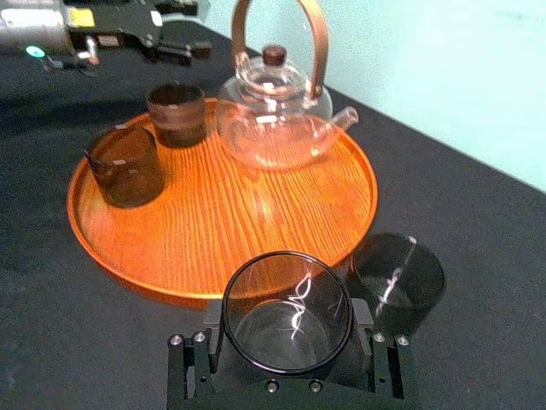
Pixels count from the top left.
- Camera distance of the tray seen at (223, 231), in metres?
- Maybe 0.328 m.
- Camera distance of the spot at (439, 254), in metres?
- Maybe 0.320 m.
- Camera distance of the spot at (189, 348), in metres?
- Maybe 0.152 m.
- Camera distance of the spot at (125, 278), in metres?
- Maybe 0.267 m.
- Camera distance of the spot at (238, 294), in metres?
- Maybe 0.188 m.
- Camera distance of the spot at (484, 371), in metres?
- Maybe 0.242 m.
